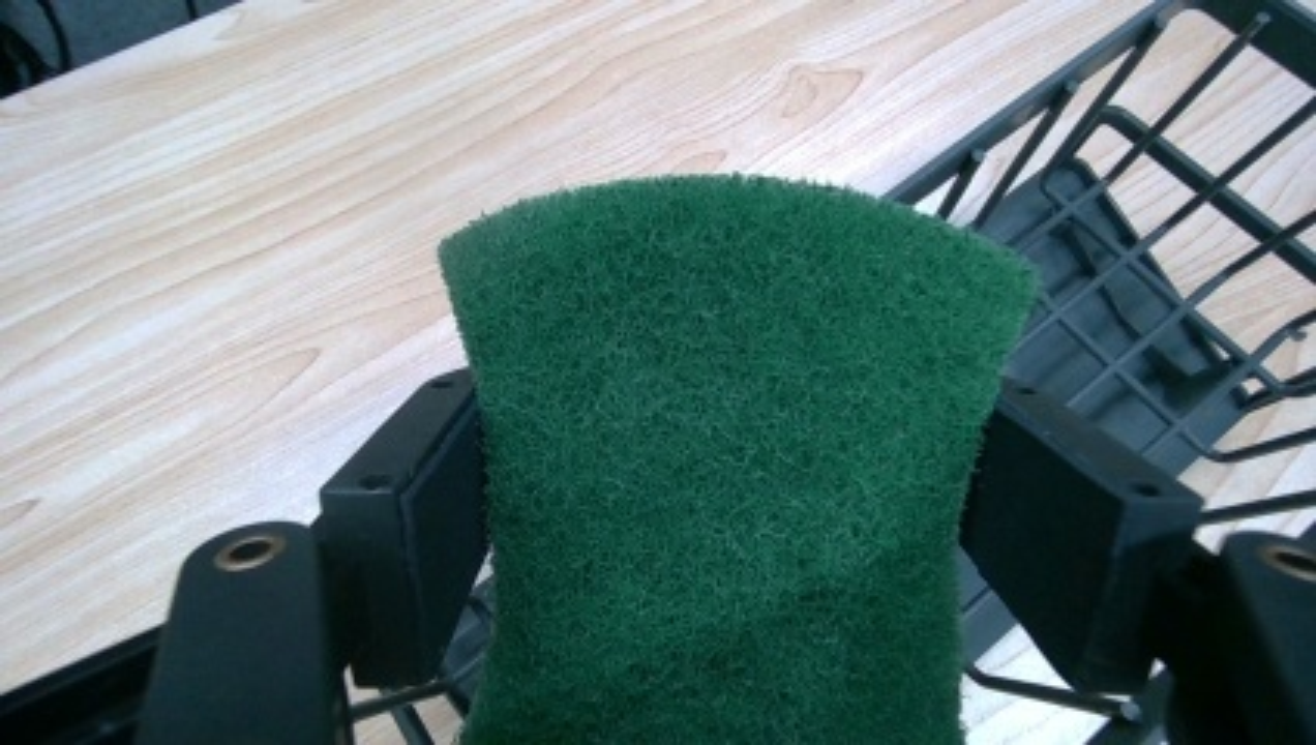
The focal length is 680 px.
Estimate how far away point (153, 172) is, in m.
0.260
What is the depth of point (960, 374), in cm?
7.7
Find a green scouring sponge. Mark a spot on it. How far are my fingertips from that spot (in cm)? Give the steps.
Where the fingertips would meet: at (715, 417), depth ≈ 11.4 cm
Green scouring sponge: at (737, 333), depth ≈ 7.5 cm
Ahead = object depth - fingertip depth = 7.5 - 11.4 = -3.9 cm
Right of the fingertips ≈ -0.1 cm
Down from the fingertips ≈ -1.2 cm
Distance = √(ahead² + right² + down²) = √((-3.9)² + (-0.1)² + (-1.2)²) = 4.1 cm
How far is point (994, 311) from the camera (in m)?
0.076
